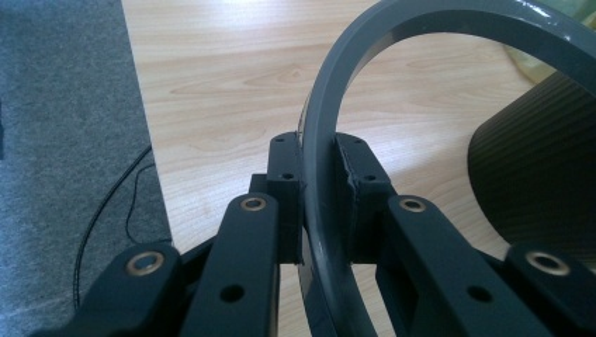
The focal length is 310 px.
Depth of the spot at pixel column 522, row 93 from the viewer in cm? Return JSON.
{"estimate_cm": 43.7}
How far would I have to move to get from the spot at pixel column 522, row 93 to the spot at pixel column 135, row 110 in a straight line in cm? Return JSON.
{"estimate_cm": 96.8}
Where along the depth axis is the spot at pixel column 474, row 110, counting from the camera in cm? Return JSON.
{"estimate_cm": 40.1}
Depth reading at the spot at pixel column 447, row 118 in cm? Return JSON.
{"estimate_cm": 38.3}
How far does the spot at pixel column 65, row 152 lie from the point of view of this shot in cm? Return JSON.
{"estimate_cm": 84.5}
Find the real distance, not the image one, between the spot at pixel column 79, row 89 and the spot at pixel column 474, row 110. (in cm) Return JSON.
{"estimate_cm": 105.0}
